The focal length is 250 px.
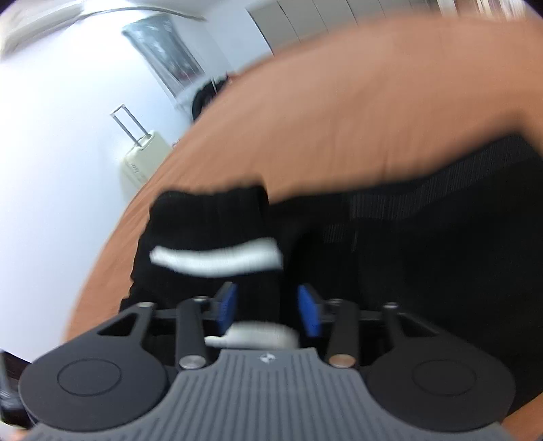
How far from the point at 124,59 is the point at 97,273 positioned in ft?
7.007

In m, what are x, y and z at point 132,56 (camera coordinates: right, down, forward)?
(-1.219, -1.523, 1.661)

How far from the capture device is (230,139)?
49.6cm

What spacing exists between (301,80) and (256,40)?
3.067 metres

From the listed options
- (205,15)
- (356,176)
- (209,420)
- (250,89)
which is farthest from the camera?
(205,15)

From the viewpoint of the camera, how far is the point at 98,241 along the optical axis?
133.0 centimetres

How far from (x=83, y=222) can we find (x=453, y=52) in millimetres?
1821

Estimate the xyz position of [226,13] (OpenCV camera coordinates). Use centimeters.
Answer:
(-56.6, -284.9, 248.9)

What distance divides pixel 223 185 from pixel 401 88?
333 mm

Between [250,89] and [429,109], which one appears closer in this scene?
[429,109]

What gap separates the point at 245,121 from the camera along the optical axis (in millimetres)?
530

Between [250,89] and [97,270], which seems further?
[250,89]

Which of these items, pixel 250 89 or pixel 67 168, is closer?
pixel 250 89

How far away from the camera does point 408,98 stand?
0.302 m

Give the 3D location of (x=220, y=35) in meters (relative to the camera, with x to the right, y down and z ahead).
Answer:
(-0.674, -2.638, 2.755)

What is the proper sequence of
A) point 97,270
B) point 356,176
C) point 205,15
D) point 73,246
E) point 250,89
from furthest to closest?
point 205,15 > point 73,246 > point 250,89 > point 97,270 > point 356,176

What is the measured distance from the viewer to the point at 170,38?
2.065m

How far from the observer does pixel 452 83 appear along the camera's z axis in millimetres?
273

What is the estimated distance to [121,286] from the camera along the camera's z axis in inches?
13.15

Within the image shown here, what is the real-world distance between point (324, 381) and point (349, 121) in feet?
1.172

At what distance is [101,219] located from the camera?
4.503 feet

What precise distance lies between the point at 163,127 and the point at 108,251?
182.7 centimetres

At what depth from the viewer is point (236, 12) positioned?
246.4 centimetres
